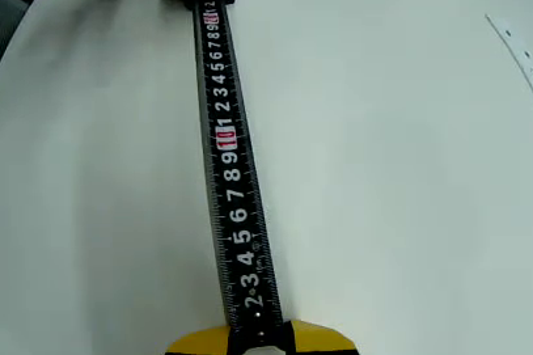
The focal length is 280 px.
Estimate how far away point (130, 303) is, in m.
0.128
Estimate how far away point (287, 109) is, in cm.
15.4
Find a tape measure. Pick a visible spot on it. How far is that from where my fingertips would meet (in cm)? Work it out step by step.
Where the fingertips would meet: at (269, 321), depth ≈ 12.5 cm
Tape measure: at (237, 218), depth ≈ 11.8 cm
Forward = object depth - fingertip depth = 11.8 - 12.5 = -0.7 cm
Right of the fingertips ≈ -1.4 cm
Down from the fingertips ≈ -5.2 cm
Distance = √(forward² + right² + down²) = √((-0.7)² + (-1.4)² + (-5.2)²) = 5.4 cm
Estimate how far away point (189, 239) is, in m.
0.137
